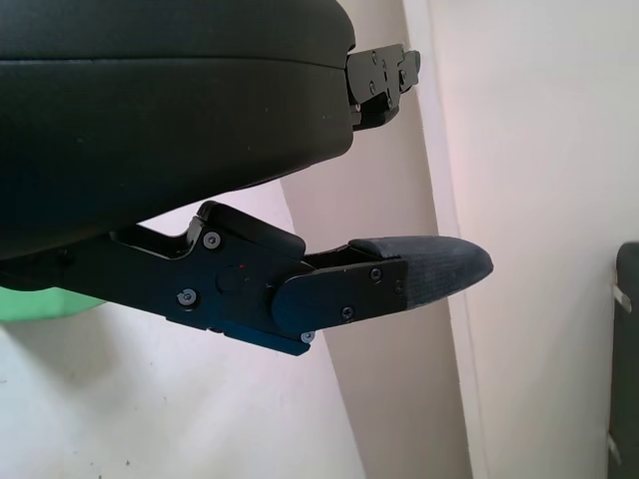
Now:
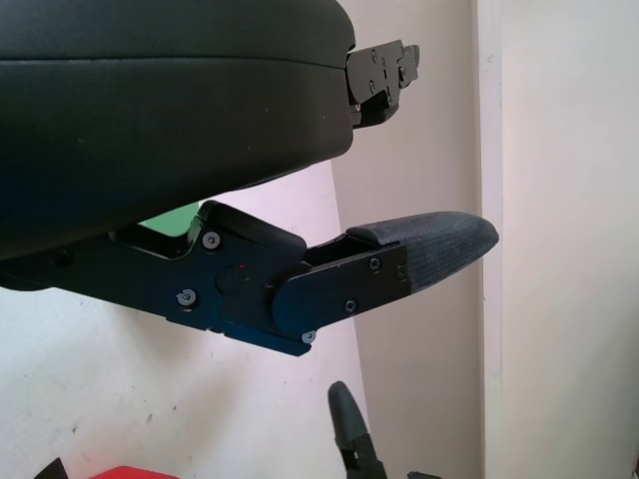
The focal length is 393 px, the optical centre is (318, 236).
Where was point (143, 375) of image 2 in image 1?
[84, 436]
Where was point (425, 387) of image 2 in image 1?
[405, 383]
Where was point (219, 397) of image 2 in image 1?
[178, 438]
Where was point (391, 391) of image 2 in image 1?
[373, 392]
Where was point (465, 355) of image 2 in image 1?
[438, 347]
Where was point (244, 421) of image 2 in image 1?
[210, 456]
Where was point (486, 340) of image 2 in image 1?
[456, 331]
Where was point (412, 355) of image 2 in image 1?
[388, 354]
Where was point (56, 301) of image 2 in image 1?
out of view
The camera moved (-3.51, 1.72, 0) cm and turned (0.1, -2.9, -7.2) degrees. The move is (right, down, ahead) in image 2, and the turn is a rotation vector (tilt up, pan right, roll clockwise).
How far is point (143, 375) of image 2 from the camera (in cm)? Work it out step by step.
In image 1: (84, 436)
Lens distortion: small
Without the rotation = (84, 436) rotated by (-0.1, 2.9, 7.2) degrees = (88, 402)
Parallax in x = 88 - 143 = -55 px
Pixels from centre = 88 - 318 = -230 px
Depth = (focal length * move right - pixels from centre * move ahead) / parallax = (393 * (-3.51) - (-230) * 0) / (-55) = (-1379.43 - 0) / (-55) = -1379.43 / (-55) = 25.1 cm
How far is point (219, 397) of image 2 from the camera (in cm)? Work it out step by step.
In image 1: (178, 438)
Lens distortion: small
Without the rotation = (178, 438) rotated by (-0.1, 2.9, 7.2) degrees = (176, 418)
Parallax in x = 176 - 219 = -43 px
Pixels from centre = 176 - 318 = -142 px
Depth = (focal length * move right - pixels from centre * move ahead) / parallax = (393 * (-3.51) - (-142) * 0) / (-43) = (-1379.43 - 0) / (-43) = -1379.43 / (-43) = 32.1 cm
